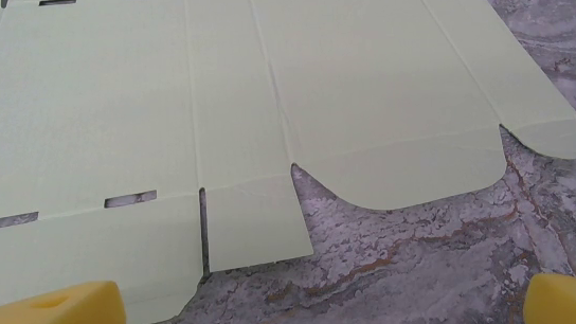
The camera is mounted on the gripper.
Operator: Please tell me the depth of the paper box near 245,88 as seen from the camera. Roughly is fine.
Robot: Seen from the camera, the paper box near 245,88 lies at a depth of 8 inches.
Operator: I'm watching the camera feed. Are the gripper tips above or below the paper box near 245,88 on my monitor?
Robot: In the photo, the gripper tips are below the paper box near 245,88.
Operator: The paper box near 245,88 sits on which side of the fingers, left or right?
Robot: For alignment with the paper box near 245,88, the direction of travel is left.
